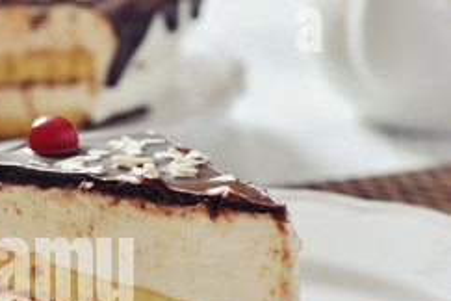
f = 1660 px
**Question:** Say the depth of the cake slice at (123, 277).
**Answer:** 0.393 m

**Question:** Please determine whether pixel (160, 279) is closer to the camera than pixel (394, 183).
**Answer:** yes

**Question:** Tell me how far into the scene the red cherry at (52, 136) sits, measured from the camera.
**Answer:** 0.401 m

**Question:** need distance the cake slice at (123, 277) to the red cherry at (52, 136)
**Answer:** 0.039 m

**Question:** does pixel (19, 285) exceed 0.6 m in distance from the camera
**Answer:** no

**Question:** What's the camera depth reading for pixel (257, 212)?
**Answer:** 0.365 m

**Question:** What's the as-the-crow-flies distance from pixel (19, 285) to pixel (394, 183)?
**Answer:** 0.142 m

